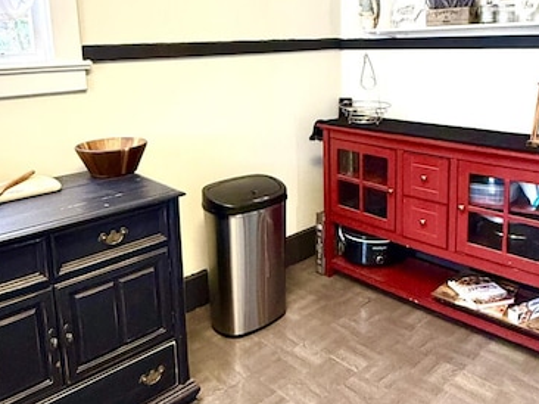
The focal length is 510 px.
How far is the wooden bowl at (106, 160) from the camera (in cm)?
198.6
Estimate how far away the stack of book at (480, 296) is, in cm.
240.2
